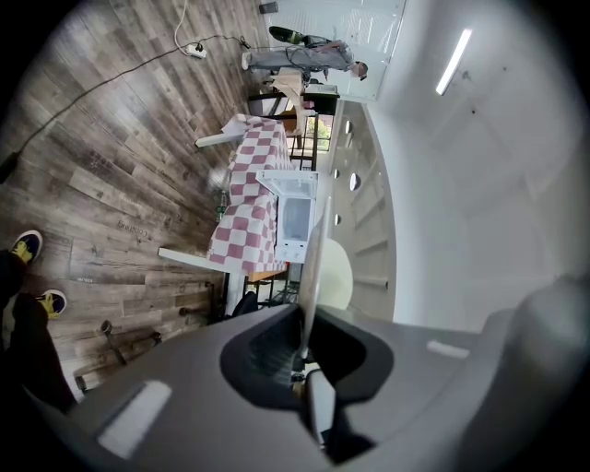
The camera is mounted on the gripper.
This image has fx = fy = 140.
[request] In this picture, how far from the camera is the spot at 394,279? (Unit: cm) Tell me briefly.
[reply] The spot at 394,279 has a depth from the camera of 163.6 centimeters.
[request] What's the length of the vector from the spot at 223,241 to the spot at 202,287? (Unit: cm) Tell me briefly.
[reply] The spot at 223,241 and the spot at 202,287 are 94.5 centimeters apart.
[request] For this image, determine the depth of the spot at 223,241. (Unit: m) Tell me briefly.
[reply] The spot at 223,241 has a depth from the camera of 0.674 meters.
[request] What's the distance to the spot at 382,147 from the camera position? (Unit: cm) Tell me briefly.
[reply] The camera is separated from the spot at 382,147 by 208.3 centimeters.
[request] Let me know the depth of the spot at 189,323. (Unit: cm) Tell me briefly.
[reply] From the lens, the spot at 189,323 is about 99.7 centimeters away.
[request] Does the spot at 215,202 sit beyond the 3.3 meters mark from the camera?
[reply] no
